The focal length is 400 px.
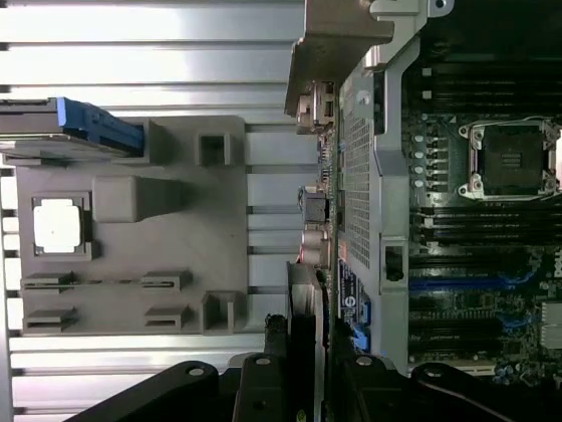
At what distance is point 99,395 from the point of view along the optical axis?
395 millimetres

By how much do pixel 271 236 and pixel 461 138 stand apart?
203 mm

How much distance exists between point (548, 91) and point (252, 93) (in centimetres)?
27.9

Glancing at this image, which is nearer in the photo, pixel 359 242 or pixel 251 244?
pixel 359 242

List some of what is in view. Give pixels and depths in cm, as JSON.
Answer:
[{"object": "gpu", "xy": [306, 307], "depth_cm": 13.3}]

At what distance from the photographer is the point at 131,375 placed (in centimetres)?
39.5

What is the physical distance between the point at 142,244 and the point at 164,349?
0.351 feet

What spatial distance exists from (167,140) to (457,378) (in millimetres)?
339

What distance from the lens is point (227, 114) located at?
38.4 cm

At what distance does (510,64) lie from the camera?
0.361 m

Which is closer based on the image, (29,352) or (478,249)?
(478,249)

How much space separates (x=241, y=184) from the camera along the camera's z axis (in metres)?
0.383

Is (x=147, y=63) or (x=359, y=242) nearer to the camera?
(x=359, y=242)

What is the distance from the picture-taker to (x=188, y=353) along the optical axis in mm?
395

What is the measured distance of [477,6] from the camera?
0.759ft

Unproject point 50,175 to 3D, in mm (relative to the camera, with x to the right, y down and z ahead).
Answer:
(-219, -34, 377)

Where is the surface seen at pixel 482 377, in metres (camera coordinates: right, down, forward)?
(0.193, 0.159, 0.371)

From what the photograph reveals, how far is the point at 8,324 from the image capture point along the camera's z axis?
39.5 cm
